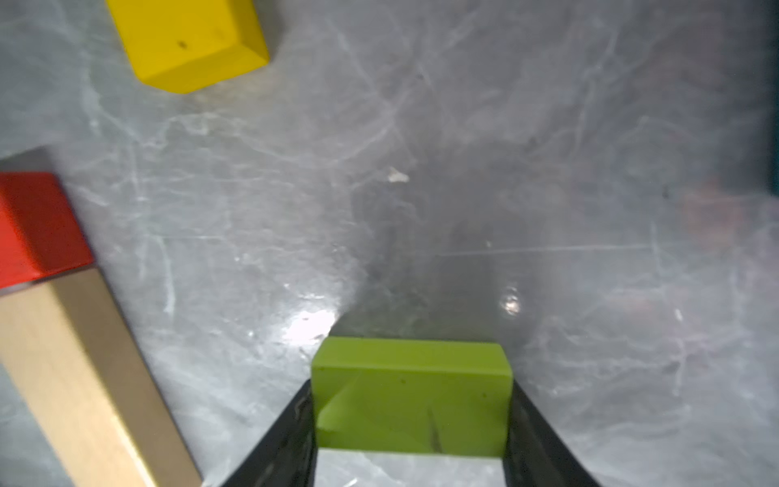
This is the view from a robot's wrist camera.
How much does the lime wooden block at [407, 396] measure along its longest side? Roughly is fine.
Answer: 58 mm.
